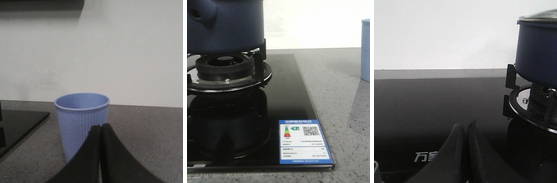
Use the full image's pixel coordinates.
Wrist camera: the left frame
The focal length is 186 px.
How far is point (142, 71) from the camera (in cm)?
55.0
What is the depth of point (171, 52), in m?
0.525
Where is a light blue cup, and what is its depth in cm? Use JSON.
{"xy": [81, 122], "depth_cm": 24.6}
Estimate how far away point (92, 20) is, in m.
0.539
